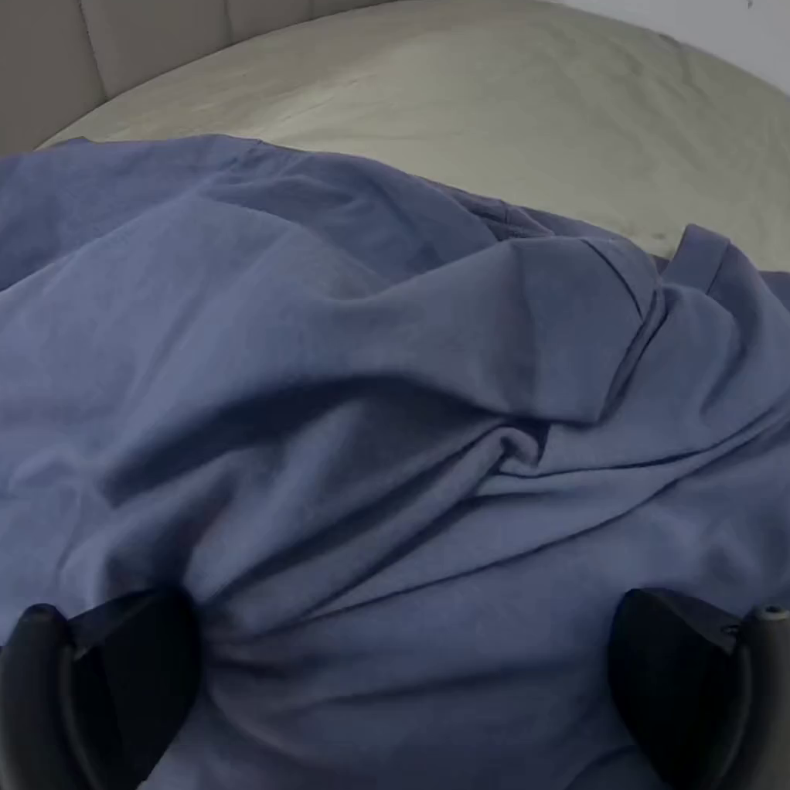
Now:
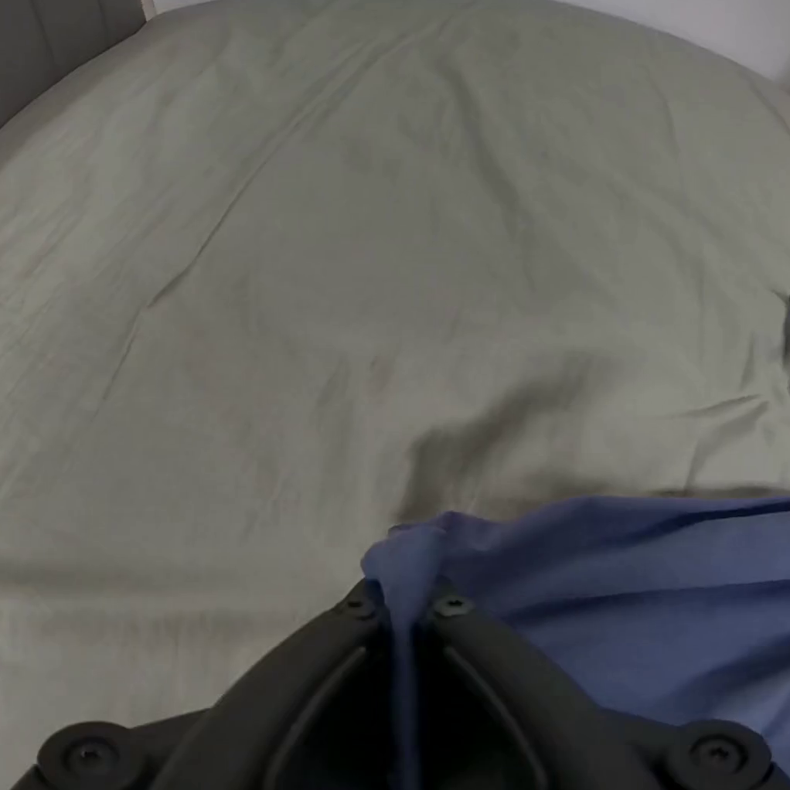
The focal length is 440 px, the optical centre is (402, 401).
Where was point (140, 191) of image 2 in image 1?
[715, 181]
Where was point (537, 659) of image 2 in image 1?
on the gripper
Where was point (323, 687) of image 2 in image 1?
on the gripper
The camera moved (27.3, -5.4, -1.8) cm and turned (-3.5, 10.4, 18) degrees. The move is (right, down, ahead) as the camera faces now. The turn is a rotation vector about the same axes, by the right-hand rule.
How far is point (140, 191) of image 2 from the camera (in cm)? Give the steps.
In image 1: (715, 181)
Lens distortion: too large to triangulate
Depth ≈ 23.6 cm
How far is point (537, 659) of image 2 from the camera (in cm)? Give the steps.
In image 1: it moves with the camera, so can't triangulate
Depth ≈ 7.1 cm
